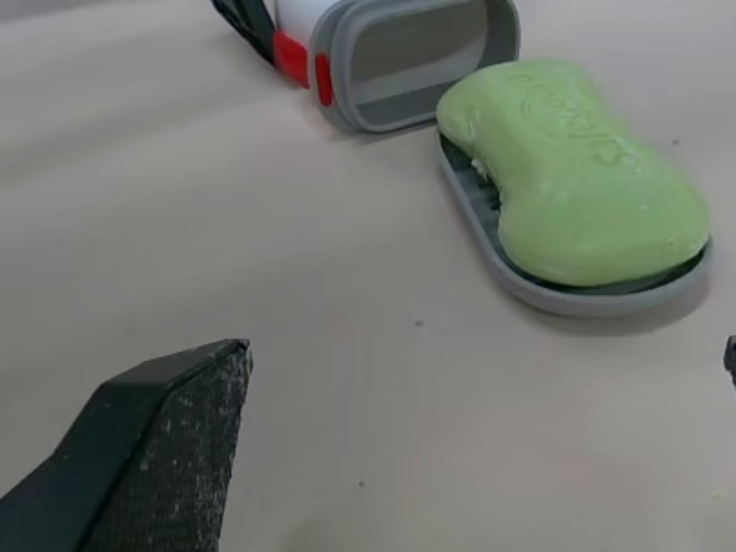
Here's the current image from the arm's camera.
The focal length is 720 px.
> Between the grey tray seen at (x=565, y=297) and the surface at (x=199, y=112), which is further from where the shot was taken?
surface at (x=199, y=112)
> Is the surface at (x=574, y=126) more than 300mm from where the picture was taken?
No
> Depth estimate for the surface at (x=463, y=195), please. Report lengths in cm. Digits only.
19.6
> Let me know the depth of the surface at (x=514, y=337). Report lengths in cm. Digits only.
16.3
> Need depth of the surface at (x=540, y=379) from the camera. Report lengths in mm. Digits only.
151
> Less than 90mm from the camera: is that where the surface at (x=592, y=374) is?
No
